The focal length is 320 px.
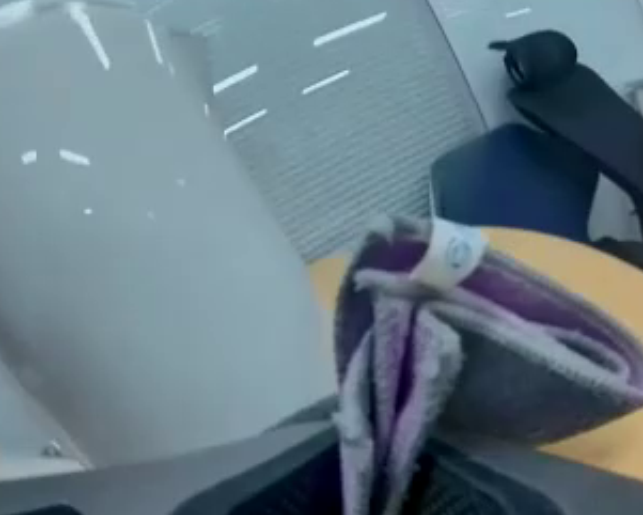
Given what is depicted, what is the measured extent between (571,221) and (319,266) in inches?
25.01

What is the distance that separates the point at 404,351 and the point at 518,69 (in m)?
0.99

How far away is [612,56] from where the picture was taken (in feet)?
2.59

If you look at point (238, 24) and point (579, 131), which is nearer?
point (579, 131)

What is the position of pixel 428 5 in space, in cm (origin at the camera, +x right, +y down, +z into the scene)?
(26.3, -69.3, 71.3)

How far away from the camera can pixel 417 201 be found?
81.0 centimetres

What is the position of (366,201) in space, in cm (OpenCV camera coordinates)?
(11.0, -14.0, 79.6)

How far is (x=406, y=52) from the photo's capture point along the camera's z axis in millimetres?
735

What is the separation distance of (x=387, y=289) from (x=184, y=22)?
2.943 ft

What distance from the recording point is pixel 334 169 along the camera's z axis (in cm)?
77.4

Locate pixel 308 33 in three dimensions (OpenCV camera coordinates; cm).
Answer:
(-4.9, -54.7, 70.5)

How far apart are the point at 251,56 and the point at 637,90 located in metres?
1.37

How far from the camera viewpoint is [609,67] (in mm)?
794

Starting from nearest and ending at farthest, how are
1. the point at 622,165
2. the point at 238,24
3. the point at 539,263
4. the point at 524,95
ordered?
the point at 539,263, the point at 622,165, the point at 524,95, the point at 238,24

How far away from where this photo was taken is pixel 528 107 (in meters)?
0.57

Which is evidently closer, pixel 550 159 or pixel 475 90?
pixel 550 159

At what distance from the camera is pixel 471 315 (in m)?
0.07

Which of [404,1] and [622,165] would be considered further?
[404,1]

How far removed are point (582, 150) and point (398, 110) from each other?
17.71 inches

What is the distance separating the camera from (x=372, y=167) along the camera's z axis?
78.2 cm

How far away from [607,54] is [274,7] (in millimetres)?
1173

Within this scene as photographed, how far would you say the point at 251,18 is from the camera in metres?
0.69

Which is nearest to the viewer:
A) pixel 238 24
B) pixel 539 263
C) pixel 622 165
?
pixel 539 263
